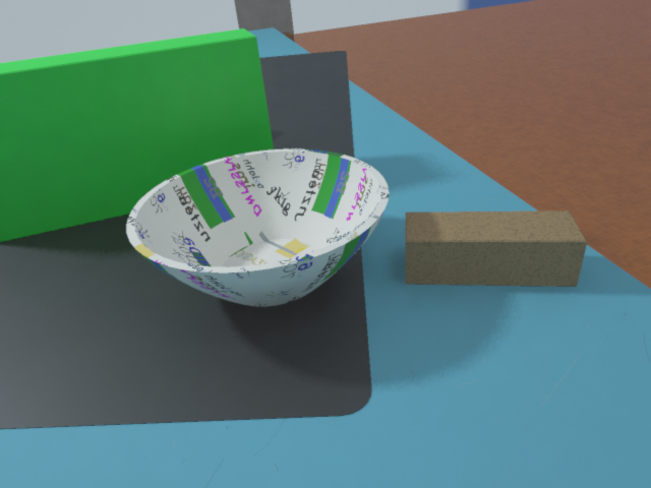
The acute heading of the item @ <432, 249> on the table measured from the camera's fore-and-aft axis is 79 degrees.
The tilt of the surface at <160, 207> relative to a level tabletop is 62 degrees.
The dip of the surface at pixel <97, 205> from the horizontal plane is 90 degrees.
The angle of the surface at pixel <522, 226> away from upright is 90 degrees.
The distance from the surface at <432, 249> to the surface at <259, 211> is 10.9 cm.
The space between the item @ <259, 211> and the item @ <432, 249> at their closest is 1.6 cm.
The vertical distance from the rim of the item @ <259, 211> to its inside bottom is 4.2 cm.
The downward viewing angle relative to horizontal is 32 degrees.
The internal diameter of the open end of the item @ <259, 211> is 11.9 cm.
